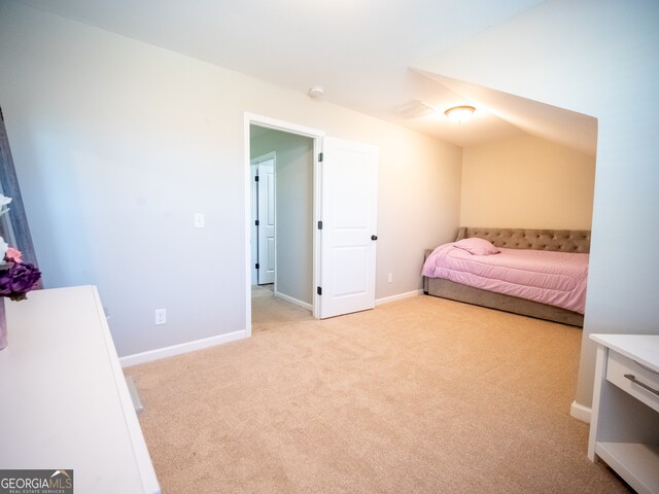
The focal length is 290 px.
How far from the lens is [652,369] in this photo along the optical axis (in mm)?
1054

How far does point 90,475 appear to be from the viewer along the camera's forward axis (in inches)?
15.3

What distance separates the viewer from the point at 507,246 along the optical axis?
4438 millimetres

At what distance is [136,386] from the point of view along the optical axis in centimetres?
187

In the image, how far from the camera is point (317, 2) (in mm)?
1694

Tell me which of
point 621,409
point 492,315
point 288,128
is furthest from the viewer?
point 492,315

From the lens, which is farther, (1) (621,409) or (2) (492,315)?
(2) (492,315)

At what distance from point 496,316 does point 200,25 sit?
3905mm

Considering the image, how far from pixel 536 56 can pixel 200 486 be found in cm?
279

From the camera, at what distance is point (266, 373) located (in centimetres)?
205

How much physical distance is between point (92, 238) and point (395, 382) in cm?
230

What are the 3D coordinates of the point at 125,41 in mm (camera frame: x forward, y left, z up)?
(2012, 1438, 1445)

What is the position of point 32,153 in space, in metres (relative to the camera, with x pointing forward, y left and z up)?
(1.77, 1.84, 0.58)

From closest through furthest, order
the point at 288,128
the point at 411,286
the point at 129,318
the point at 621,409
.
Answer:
the point at 621,409 < the point at 129,318 < the point at 288,128 < the point at 411,286

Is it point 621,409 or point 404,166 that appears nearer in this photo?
point 621,409

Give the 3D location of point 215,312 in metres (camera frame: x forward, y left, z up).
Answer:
(2.52, 1.00, -0.58)

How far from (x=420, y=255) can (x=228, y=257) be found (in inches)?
115

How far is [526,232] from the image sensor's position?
4.30 m

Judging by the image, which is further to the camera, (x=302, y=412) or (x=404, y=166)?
(x=404, y=166)

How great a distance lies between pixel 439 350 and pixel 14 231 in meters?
2.95

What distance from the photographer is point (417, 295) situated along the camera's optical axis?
4.27 m

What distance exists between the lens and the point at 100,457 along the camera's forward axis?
16.5 inches

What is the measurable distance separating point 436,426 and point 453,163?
4.32 m
